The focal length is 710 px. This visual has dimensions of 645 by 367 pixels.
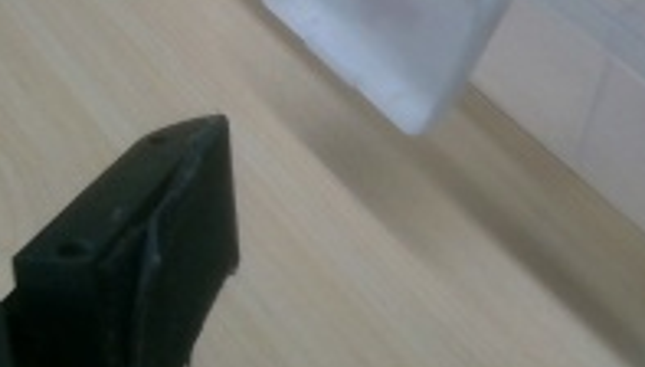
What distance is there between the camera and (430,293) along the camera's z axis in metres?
0.23

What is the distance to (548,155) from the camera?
9.11 inches

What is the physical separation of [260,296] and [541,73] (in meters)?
0.11

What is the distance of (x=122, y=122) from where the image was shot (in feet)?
0.88

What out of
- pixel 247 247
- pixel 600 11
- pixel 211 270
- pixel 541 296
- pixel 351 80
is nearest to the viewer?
pixel 211 270

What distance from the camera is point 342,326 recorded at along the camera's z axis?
22.9 cm

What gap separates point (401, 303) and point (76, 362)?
164mm

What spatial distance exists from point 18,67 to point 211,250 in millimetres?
224

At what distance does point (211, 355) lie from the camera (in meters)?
0.23

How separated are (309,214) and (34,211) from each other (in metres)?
0.10

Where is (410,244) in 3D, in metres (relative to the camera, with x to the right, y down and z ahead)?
(0.029, 0.019, 0.233)

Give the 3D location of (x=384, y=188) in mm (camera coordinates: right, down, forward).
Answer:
(21, 1, 240)

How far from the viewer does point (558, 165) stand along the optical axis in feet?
0.75

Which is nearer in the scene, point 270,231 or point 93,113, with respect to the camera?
point 270,231

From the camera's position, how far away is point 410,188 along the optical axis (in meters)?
0.24

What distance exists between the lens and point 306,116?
0.834ft

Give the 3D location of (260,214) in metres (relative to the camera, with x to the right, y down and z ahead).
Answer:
(-0.020, 0.010, 0.246)

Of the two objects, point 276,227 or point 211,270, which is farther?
point 276,227

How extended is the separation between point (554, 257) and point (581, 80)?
0.225 ft

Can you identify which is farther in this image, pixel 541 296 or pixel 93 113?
pixel 93 113

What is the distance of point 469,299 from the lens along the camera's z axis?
0.22 m

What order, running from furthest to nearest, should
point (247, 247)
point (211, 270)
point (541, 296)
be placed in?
point (247, 247) → point (541, 296) → point (211, 270)

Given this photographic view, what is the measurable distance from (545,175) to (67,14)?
19.3 cm
